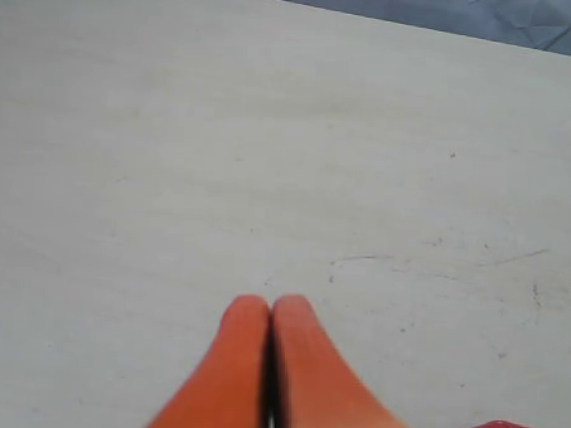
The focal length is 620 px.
| point (567, 102) z-depth | 56.9 cm |
| distance from camera to point (44, 191) | 38.0 cm |
| point (261, 252) depth estimate | 36.6 cm |
| real distance point (561, 130) to point (567, 102) | 5.7 cm |
